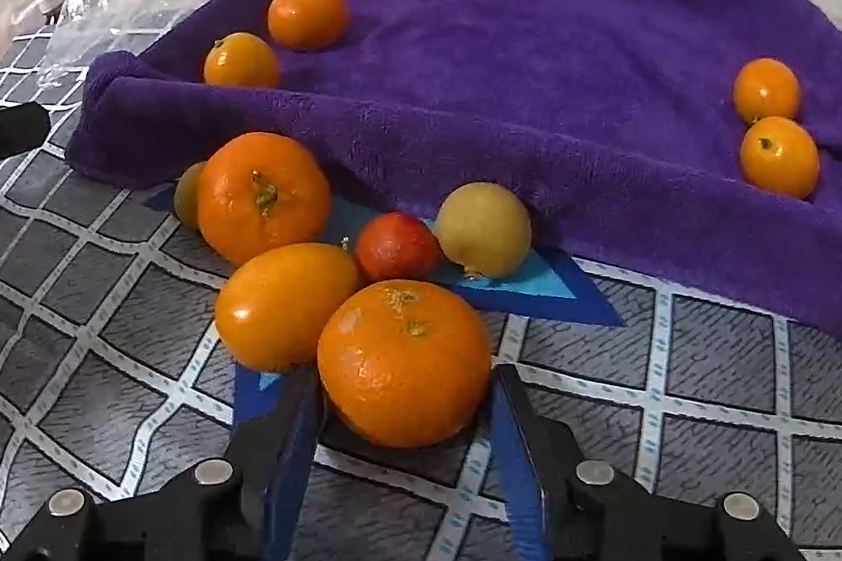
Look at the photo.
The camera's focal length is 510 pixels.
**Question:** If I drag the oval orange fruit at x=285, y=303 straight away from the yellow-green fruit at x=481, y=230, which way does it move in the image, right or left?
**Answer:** Left.

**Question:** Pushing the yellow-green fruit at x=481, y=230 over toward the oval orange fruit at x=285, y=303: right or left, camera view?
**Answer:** Left.

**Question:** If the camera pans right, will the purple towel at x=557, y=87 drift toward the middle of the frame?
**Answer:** Yes.

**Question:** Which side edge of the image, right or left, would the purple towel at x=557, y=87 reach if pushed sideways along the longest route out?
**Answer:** Left.

